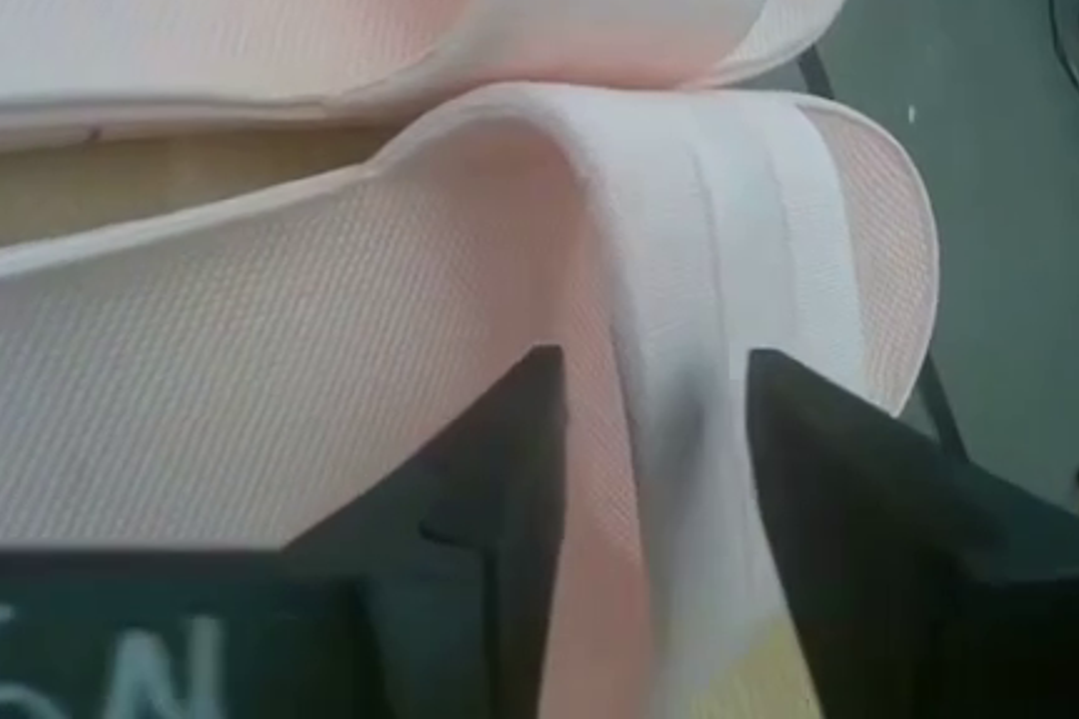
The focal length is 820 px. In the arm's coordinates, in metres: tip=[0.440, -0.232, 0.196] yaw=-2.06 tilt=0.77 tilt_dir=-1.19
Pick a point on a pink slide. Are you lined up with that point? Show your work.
Pink slide: at (270, 370)
Going straight down, the gripper lands at: (645, 406)
Error right in the picture: about -0.042 m
Error up in the picture: about 0.005 m
Picture right, in the arm's axes = (cos(yaw), sin(yaw)) = (cos(-2.06), sin(-2.06)) = (-0.470, -0.883)
Picture up, in the arm's axes = (-sin(yaw), cos(yaw)) = (0.883, -0.470)
Move = error right * picture right + error up * picture up = -0.042 * (-0.470, -0.883) + 0.005 * (0.883, -0.470) = (0.024, 0.035) m
Goal = tip + move = (0.440, -0.232) + (0.024, 0.035) = (0.464, -0.197) m
Length of the move = sqrt(0.024^2 + 0.035^2) = 0.042 m
Lined up (within 0.02 m)? 0.042 >= 0.02, so no
